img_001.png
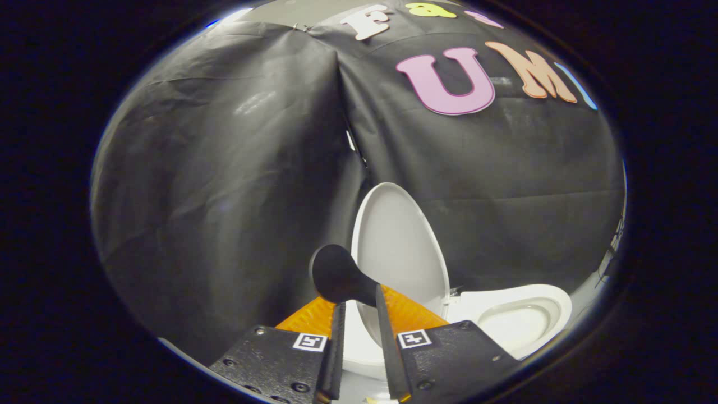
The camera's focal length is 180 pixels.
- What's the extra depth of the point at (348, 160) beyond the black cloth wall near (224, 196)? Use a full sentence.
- The distance from the camera to the point at (348, 160) exceeds that to the black cloth wall near (224, 196) by 26.1 centimeters.
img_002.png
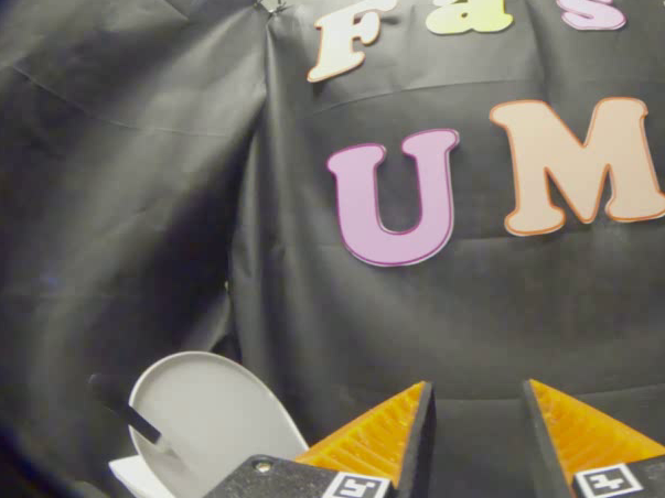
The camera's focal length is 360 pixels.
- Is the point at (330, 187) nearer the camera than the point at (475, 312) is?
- No
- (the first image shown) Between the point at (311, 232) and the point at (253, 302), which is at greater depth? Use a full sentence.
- Comparing the point at (311, 232) with the point at (253, 302), the object at greater depth is the point at (311, 232).
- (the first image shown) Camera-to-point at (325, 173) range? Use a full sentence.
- The distance from the camera to the point at (325, 173) comes out to 41.8 centimeters.
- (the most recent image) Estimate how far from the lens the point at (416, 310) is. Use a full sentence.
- The camera is separated from the point at (416, 310) by 63.9 centimeters.
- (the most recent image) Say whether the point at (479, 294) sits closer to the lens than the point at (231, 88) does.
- Yes
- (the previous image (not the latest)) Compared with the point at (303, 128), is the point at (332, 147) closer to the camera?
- No
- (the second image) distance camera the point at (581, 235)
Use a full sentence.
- The z-distance from the camera to the point at (581, 235) is 52.2 centimeters.
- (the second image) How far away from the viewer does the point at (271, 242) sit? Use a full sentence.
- From where the picture was taken, the point at (271, 242) is about 83.2 centimeters away.
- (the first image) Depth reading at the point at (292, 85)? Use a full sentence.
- The photo places the point at (292, 85) at a depth of 37.1 centimeters.
